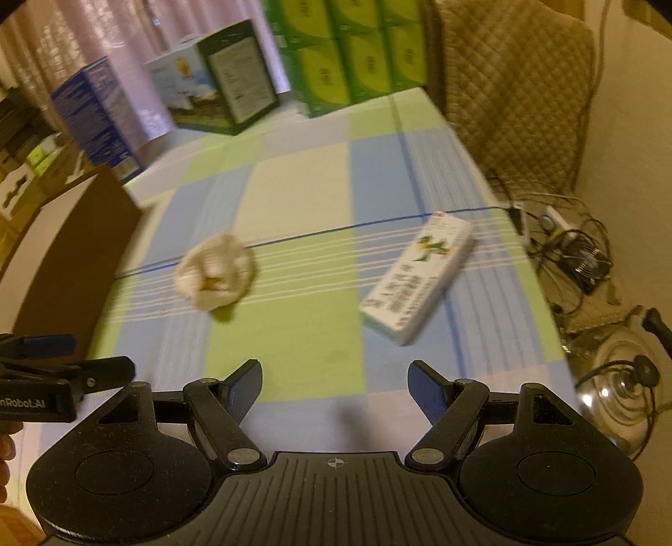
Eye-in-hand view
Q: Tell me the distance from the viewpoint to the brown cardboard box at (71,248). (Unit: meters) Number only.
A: 0.299
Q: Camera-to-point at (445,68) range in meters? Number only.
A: 0.489
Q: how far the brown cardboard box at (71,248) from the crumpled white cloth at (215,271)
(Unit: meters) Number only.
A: 0.234
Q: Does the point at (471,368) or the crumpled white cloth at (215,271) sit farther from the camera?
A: crumpled white cloth at (215,271)
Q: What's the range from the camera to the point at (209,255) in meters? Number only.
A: 0.279
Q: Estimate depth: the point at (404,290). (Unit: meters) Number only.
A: 0.243
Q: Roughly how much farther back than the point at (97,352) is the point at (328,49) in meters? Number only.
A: 0.081
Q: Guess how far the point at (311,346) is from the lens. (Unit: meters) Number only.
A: 0.265
